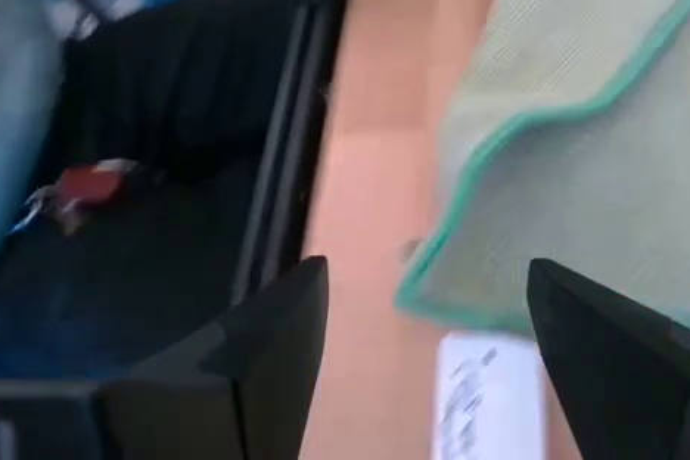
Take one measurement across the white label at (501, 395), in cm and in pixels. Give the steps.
Physical span ≈ 3.6 cm
Endpoints: (435, 395), (544, 395)
Apparent span = 544 - 435 = 109 px
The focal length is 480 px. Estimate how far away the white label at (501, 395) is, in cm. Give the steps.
Distance from the camera = focal length * physical span / apparent span = 480 * 3.6 / 109 = 15.9 cm
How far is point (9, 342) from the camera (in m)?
0.45
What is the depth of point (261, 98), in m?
0.52
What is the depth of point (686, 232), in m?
0.16
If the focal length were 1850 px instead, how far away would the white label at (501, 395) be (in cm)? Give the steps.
Distance from the camera = focal length * physical span / apparent span = 1850 * 3.6 / 109 = 61.1 cm
